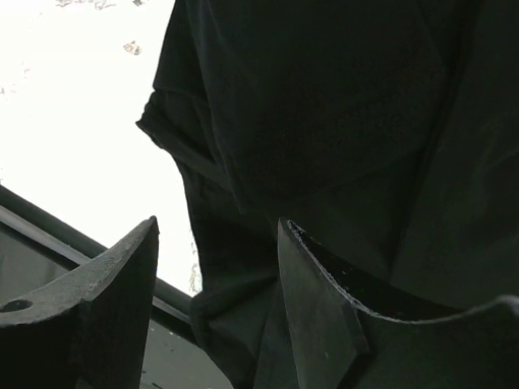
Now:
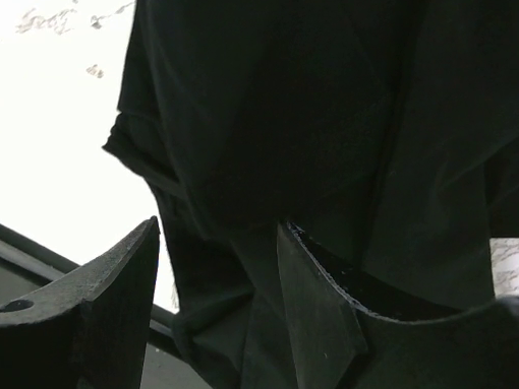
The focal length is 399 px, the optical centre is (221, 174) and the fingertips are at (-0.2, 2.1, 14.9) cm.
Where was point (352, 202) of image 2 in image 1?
[394, 180]
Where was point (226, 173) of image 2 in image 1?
[270, 145]
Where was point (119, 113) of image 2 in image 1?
[154, 90]
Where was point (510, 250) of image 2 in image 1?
out of view
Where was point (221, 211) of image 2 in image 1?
[262, 184]
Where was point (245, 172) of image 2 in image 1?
[290, 145]
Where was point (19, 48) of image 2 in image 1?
[57, 22]
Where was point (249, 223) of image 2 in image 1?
[291, 196]
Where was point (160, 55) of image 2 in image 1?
[211, 22]
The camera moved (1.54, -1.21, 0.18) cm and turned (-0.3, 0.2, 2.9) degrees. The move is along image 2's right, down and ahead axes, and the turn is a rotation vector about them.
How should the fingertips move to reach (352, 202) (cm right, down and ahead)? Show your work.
Match in image 1: (394, 180)
Lens distortion: small
With the camera's turn undone = (394, 180) rotated by (0.3, -0.2, -2.9) degrees = (392, 169)
Shift in x = 392 − 352 = 40 px
Pixels from centre = 392 − 221 = 171 px
Depth = (focal length × move right − pixels from centre × move ahead) / shift = (399 × 1.54 − 171 × 0.18) / 40 = (614.46 − 30.78) / 40 = 583.68 / 40 = 14.6 cm
Right of the camera = (x − centre x) × depth / focal length = (352 − 221) × 14.6 / 399 = 4.8 cm
Down from the camera = (y − centre y) × depth / focal length = (202 − 174) × 14.6 / 399 = 1.0 cm
From the fingertips = (right, down, depth) − fingertips = (4.8, 1.0, 14.6) − (-0.2, 2.1, 14.9) = (5.0, -1.1, -0.3) cm
Is that point where the fingertips would close? maybe
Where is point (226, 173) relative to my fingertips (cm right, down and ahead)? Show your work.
Match in image 1: (270, 145)
Lens distortion: small
With the camera's turn undone = (270, 145) rotated by (0.3, -0.2, -2.9) degrees = (267, 141)
Shift in x = 267 − 226 = 41 px
Pixels from centre = 267 − 221 = 46 px
Depth = (focal length × move right − pixels from centre × move ahead) / shift = (399 × 1.54 − 46 × 0.18) / 41 = (614.46 − 8.28) / 41 = 606.18 / 41 = 14.8 cm
Right of the camera = (x − centre x) × depth / focal length = (226 − 221) × 14.8 / 399 = 0.2 cm
Down from the camera = (y − centre y) × depth / focal length = (173 − 174) × 14.8 / 399 = 0.0 cm
From the fingertips = (right, down, depth) − fingertips = (0.2, 0.0, 14.8) − (-0.2, 2.1, 14.9) = (0.4, -2.1, -0.1) cm
Is that point where the fingertips would close? no
